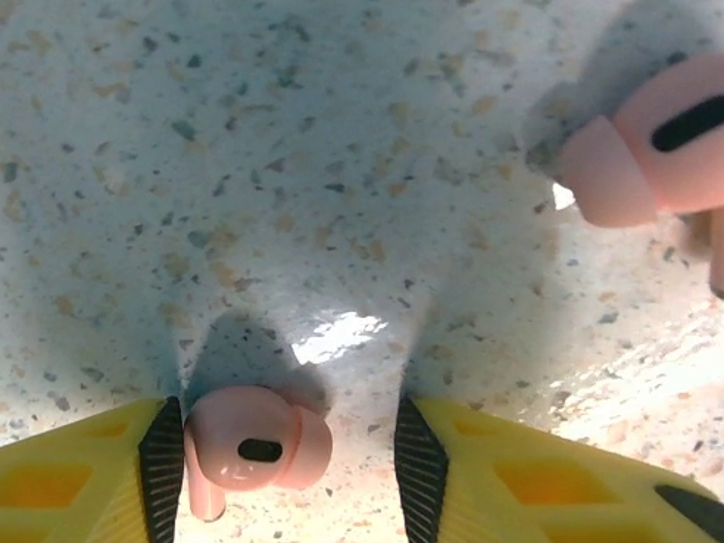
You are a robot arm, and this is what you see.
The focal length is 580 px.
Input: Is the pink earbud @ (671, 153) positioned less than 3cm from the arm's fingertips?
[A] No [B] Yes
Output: [A] No
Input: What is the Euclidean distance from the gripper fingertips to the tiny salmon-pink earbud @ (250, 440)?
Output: 10mm.
